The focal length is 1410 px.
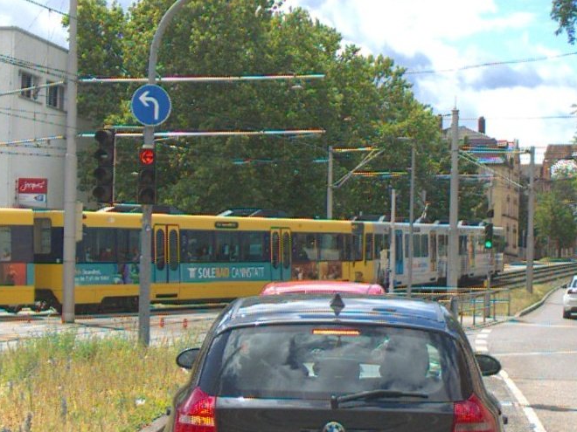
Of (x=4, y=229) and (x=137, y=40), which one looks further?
(x=137, y=40)

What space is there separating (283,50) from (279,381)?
71.9 meters

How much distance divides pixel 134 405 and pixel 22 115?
59211 mm

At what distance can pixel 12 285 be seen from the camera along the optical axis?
45.7 m

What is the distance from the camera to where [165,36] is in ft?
252

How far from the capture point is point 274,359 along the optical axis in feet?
24.9

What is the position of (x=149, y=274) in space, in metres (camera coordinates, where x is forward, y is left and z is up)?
(50.43, 5.00, -2.01)

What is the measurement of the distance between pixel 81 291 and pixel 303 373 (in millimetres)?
40522

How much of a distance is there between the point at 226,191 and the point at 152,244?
941 inches

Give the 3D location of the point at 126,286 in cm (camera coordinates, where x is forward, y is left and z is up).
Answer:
(4950, 573, -237)

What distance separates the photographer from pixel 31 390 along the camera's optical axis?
13442 millimetres

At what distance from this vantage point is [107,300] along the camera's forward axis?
48.6m

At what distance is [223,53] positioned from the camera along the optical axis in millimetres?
76653

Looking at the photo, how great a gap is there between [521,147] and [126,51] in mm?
22674

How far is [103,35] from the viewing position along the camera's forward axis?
3121 inches

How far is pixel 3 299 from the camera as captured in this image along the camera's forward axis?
4558cm

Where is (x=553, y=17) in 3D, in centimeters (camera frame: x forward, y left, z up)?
(4084, -758, 541)

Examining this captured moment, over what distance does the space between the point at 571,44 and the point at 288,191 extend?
38.6 m

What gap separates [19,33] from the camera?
71.1 m
